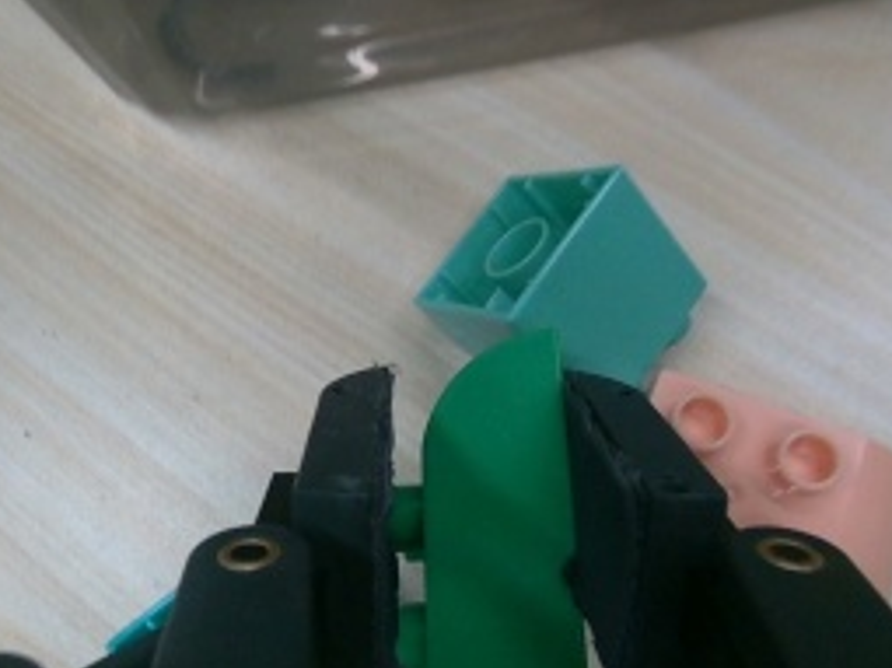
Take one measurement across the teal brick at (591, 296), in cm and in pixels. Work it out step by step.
Physical size ~ 4.2 cm
Opposite edges: (484, 213), (664, 352)
Apparent size = sqrt((664 - 484)**2 + (352 - 213)**2) = 227 px
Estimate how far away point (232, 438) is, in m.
0.148
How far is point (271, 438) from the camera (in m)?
0.147
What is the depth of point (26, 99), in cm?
17.6
